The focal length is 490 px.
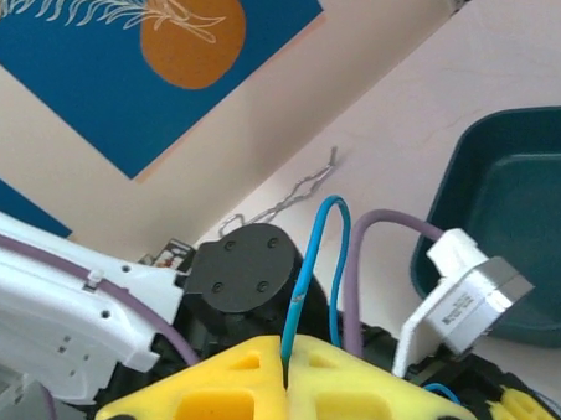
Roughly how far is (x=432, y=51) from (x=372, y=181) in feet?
0.869

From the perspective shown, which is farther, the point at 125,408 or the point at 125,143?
the point at 125,143

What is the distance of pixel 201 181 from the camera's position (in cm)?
82.3

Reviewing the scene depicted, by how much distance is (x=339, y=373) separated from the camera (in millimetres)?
76

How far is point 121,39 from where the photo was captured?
2.171 ft

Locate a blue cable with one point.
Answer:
(313, 250)

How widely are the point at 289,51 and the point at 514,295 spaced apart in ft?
2.072

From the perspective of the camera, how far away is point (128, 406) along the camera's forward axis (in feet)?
0.220

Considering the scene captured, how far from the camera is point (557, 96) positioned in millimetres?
579

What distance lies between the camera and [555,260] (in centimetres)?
46.3

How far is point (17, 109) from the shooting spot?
0.650 m

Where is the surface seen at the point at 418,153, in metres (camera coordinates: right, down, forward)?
(0.185, -0.077, 0.649)

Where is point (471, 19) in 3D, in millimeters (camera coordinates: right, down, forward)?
(305, -306, 763)

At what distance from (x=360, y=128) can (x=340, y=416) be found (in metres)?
0.700

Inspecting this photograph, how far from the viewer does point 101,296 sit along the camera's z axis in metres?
0.318

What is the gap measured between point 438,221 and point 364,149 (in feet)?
0.789

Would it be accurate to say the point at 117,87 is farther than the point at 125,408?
Yes

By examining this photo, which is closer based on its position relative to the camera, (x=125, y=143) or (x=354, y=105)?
(x=125, y=143)
